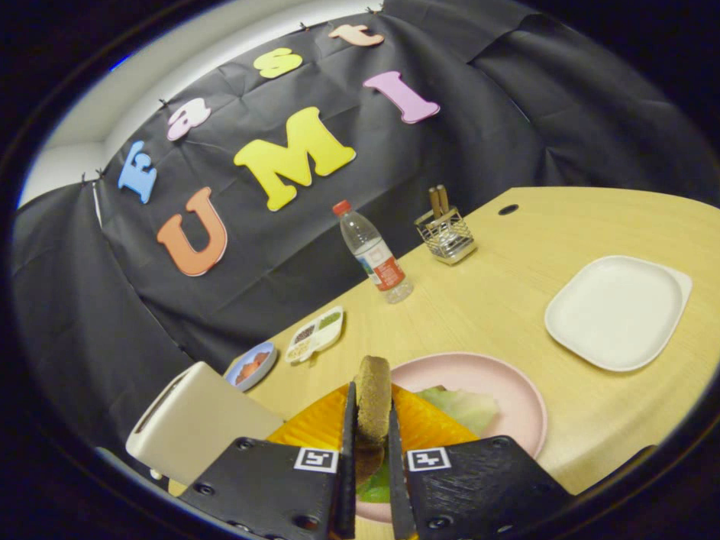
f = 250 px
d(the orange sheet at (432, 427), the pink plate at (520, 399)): 10.7 cm.
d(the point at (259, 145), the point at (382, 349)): 85.4 cm.
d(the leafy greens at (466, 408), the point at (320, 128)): 92.9 cm.
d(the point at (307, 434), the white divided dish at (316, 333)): 46.8 cm.
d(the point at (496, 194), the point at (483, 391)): 87.0 cm.
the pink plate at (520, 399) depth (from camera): 13.0 cm.
